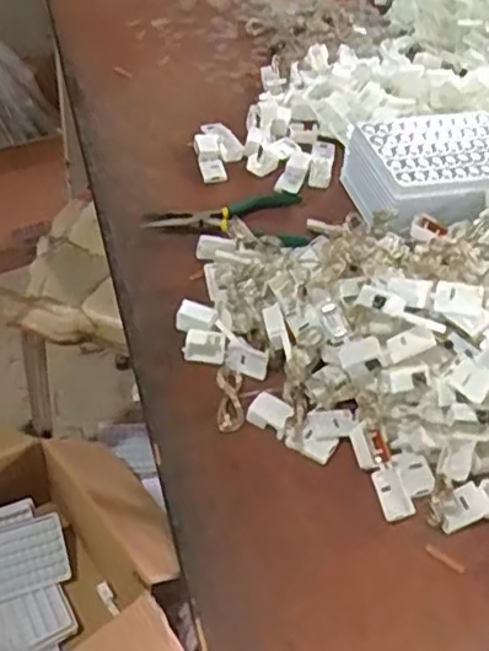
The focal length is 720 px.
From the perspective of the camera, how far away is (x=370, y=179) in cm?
56.4

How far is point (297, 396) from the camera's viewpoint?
442 millimetres

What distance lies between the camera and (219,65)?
780 millimetres

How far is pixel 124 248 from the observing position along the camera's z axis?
53.7 cm

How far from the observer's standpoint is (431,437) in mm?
422

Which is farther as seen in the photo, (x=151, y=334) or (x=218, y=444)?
(x=151, y=334)

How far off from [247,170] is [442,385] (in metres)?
0.28

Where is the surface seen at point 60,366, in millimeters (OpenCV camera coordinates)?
(-352, 78, 1385)

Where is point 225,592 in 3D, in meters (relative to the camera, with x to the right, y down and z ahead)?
(-0.010, 0.134, 0.371)

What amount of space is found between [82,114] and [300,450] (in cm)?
37.9

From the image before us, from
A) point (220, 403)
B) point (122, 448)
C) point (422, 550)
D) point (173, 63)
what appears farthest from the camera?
point (122, 448)

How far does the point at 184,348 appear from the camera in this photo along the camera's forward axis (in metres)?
0.47

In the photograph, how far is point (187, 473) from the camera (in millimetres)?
408

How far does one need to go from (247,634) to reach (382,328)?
0.627 ft

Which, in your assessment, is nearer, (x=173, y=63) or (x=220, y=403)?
(x=220, y=403)

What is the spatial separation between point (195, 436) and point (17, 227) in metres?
1.22

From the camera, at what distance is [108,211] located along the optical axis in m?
0.56

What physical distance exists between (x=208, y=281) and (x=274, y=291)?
0.178 feet

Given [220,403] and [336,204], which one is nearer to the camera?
[220,403]

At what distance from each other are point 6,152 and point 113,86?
32.67 inches

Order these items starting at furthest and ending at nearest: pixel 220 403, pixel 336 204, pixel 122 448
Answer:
pixel 122 448 → pixel 336 204 → pixel 220 403

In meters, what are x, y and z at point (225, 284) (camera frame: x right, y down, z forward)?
(-0.013, -0.029, 0.504)

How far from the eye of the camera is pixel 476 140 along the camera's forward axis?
583 millimetres
